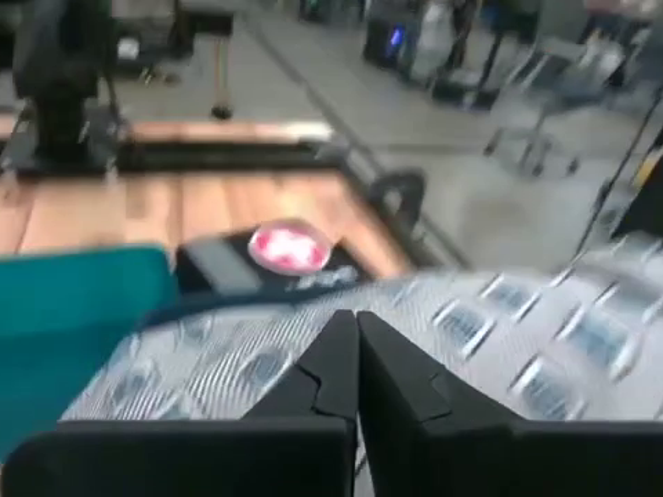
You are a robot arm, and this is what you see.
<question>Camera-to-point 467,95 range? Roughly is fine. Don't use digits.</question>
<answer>four hundred forty-four centimetres</answer>
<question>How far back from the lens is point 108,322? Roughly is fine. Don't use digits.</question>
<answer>thirty-six centimetres</answer>
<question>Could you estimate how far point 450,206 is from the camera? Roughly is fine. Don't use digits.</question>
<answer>two hundred sixty-six centimetres</answer>
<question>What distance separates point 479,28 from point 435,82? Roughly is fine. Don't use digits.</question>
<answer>seventy-six centimetres</answer>
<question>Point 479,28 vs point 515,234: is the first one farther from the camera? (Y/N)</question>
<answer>Y</answer>
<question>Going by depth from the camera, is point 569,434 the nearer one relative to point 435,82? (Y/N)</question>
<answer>Y</answer>
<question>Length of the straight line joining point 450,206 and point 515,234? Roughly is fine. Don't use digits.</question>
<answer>thirty-nine centimetres</answer>
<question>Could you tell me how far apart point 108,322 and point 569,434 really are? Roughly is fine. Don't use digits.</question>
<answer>thirty-eight centimetres</answer>
